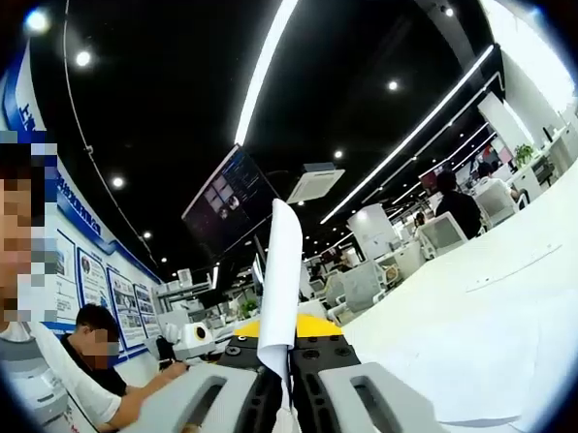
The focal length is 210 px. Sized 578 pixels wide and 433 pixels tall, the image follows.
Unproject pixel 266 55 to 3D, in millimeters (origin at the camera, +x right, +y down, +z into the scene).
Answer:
(-183, -1326, 1284)

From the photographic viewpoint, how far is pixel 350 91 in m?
2.343

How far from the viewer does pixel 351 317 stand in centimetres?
192.7

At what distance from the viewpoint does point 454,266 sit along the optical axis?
1.825 ft

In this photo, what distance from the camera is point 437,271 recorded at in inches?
25.45

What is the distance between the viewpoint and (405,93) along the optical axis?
8.305ft

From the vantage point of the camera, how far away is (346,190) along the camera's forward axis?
4826 millimetres

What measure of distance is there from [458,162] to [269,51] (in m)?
5.910

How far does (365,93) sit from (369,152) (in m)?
1.577

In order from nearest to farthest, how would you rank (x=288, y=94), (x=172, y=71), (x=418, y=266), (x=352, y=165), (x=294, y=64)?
(x=172, y=71) < (x=294, y=64) < (x=288, y=94) < (x=418, y=266) < (x=352, y=165)

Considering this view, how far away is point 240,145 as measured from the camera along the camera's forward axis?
81.7 cm

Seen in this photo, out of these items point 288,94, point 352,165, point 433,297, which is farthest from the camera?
point 352,165

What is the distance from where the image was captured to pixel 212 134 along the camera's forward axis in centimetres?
223.9

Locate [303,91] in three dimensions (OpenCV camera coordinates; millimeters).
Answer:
(174, -1542, 2172)

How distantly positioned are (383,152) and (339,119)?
69.22 inches

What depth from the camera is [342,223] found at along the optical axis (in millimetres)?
5156

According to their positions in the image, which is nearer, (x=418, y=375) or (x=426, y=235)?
(x=418, y=375)

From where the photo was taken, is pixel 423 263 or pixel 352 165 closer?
pixel 423 263

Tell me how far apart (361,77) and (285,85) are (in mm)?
1057

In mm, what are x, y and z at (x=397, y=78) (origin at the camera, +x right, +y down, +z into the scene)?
(1616, -2081, 2223)

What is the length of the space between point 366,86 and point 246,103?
5.852 feet

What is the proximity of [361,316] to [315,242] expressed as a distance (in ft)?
14.667

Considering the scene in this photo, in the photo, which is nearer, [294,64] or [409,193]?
[294,64]
